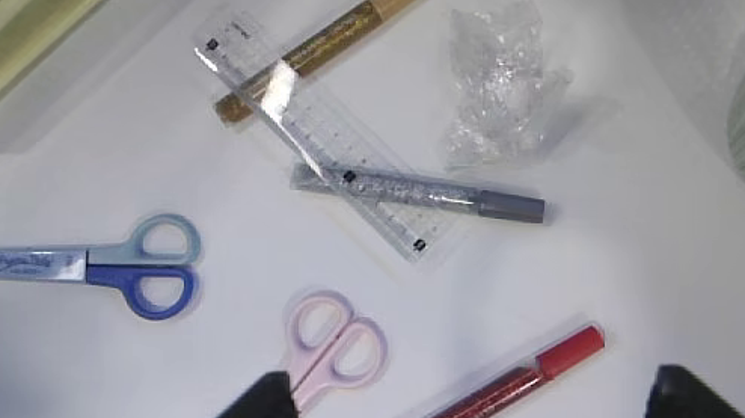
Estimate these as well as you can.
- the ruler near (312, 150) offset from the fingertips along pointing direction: 26.9 cm
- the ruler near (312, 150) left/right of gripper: left
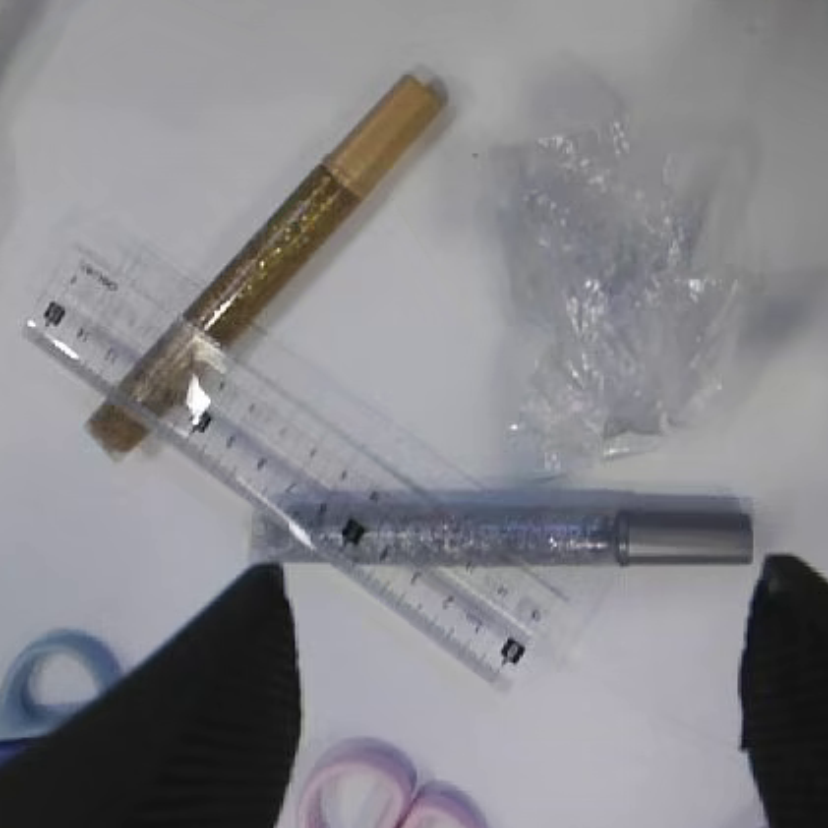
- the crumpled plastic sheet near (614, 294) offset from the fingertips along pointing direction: 13.4 cm
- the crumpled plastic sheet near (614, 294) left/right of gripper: right
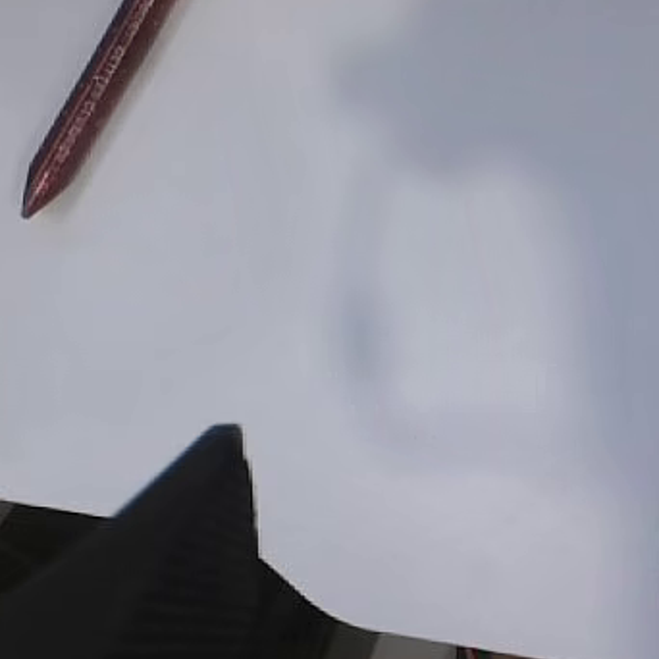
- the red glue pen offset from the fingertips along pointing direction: 23.0 cm
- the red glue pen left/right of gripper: left
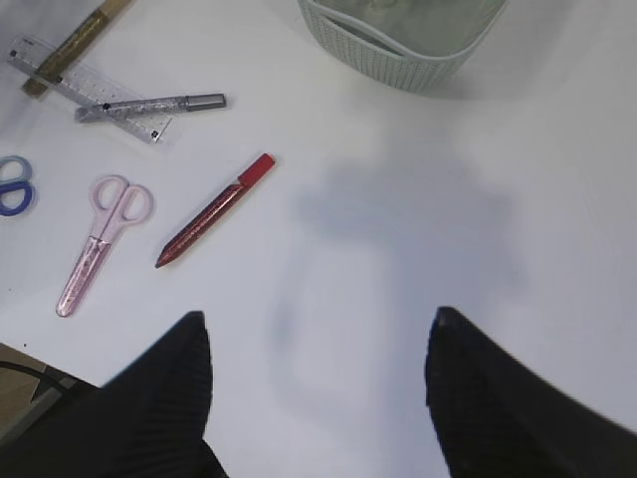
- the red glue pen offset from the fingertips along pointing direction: 27.4 cm
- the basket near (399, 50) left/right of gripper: right
